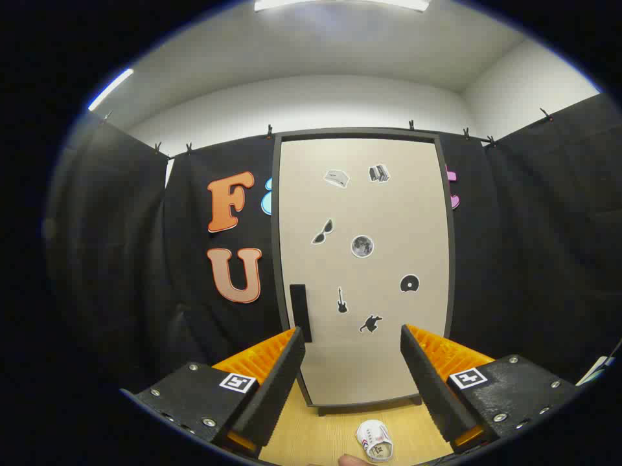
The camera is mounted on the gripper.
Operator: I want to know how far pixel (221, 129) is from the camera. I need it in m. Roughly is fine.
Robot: 1.10
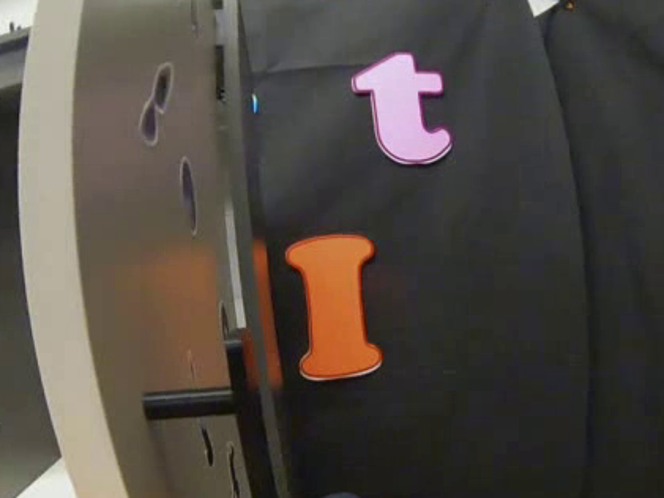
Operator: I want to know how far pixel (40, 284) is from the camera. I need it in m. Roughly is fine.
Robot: 0.11
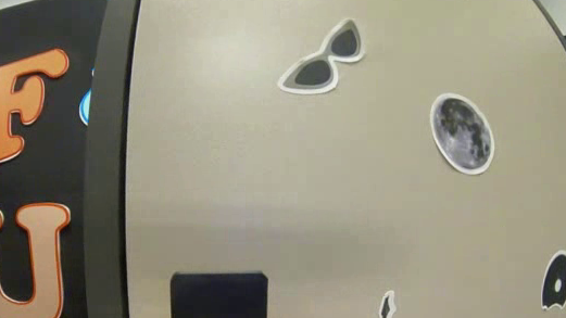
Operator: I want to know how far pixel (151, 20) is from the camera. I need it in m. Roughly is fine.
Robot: 0.15
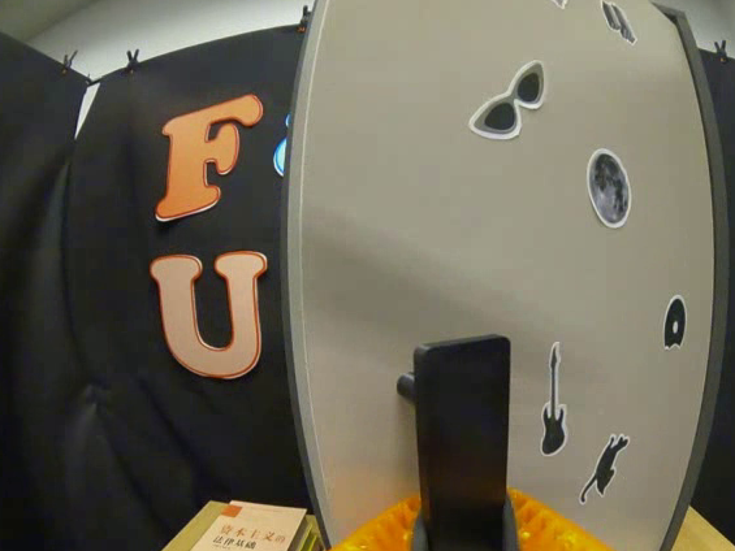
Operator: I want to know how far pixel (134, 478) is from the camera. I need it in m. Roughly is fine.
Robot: 0.82
